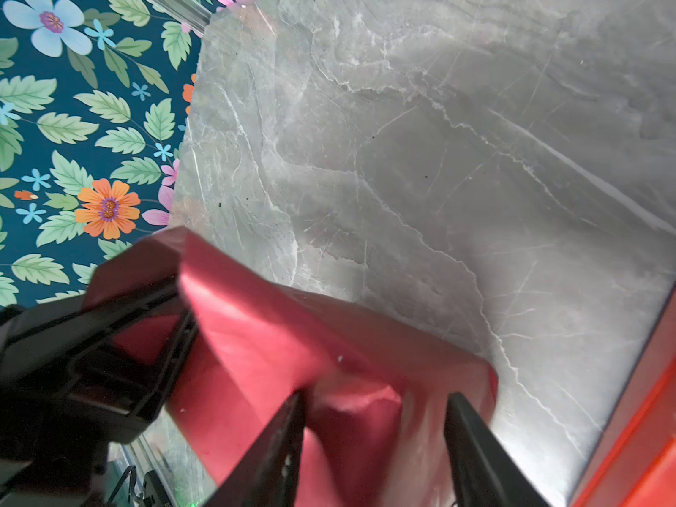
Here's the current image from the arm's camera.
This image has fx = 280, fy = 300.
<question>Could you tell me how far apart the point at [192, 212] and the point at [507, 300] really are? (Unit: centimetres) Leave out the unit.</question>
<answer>50.1</answer>
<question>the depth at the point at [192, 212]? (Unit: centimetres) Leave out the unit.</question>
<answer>51.6</answer>
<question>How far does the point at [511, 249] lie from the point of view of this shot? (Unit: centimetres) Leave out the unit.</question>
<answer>17.7</answer>
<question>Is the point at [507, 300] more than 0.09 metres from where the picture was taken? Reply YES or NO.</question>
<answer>YES</answer>
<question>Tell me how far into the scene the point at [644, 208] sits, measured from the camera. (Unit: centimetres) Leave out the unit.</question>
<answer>13.4</answer>
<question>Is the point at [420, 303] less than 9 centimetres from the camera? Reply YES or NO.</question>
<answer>NO</answer>
